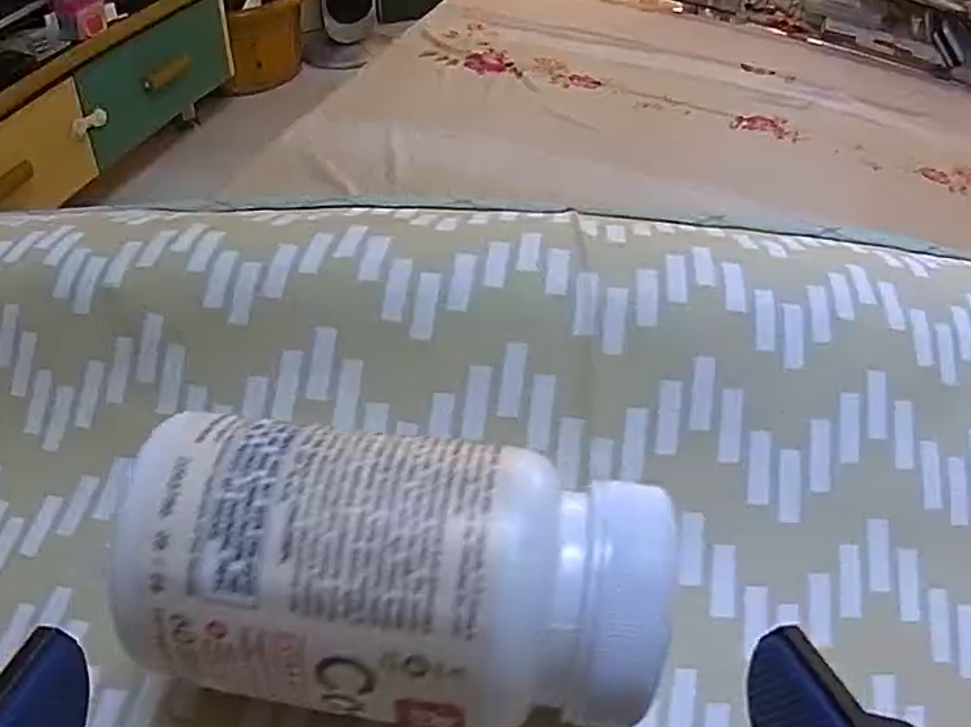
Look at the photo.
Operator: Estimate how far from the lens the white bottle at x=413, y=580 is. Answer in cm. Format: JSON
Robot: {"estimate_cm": 9.8}
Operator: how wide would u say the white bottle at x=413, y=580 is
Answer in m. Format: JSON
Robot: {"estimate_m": 0.040}
